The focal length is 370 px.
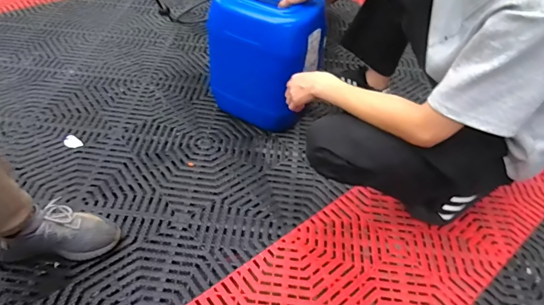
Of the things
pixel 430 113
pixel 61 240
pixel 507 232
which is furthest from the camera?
pixel 507 232

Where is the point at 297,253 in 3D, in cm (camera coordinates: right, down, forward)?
(6.7, 26.2, 97.5)

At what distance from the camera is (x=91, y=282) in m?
0.888

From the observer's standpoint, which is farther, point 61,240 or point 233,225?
point 233,225

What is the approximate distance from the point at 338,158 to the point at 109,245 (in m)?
0.598

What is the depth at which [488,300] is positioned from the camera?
0.929m

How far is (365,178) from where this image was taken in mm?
855

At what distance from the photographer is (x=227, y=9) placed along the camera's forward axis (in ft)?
3.530

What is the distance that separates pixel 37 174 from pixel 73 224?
1.004 ft

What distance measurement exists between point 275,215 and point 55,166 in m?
0.676

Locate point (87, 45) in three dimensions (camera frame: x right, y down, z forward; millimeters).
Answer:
(-821, -479, 1661)

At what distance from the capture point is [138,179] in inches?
43.92

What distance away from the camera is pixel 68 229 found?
888mm

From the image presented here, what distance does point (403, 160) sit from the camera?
789 millimetres

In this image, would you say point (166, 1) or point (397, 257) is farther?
point (166, 1)

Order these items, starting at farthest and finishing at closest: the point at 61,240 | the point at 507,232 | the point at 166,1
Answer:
the point at 166,1, the point at 507,232, the point at 61,240

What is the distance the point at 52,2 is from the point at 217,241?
5.862ft

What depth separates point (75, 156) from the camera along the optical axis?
1164mm

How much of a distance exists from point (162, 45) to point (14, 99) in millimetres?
629

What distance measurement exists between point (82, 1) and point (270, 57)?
1.492 m

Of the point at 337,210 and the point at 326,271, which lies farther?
the point at 337,210

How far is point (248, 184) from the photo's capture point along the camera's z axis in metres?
1.133

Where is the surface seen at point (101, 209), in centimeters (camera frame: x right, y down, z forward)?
(-46.7, 15.5, 102.9)
